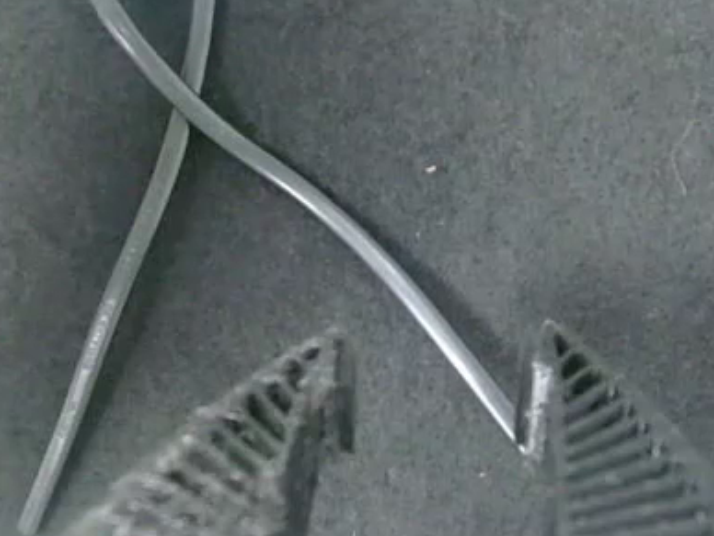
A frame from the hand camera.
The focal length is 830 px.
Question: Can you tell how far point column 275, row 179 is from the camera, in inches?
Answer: Point column 275, row 179 sits about 7.0 inches away.

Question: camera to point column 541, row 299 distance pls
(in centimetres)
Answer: 16.8 centimetres, roughly.

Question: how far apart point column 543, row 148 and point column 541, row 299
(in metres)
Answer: 0.031 metres or so.

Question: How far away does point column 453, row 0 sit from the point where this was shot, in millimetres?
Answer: About 172 millimetres.

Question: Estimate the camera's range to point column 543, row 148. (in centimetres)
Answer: 16.8 centimetres from the camera.

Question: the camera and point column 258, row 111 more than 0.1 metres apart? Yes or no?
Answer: yes

